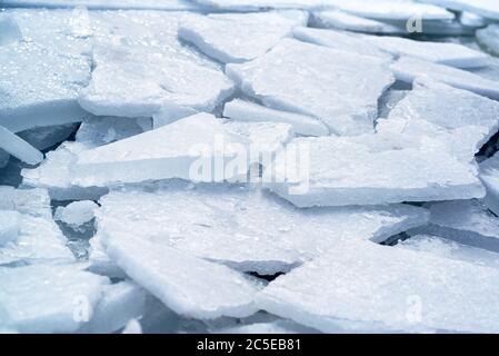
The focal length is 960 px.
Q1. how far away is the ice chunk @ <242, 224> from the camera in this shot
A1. 2.380 m

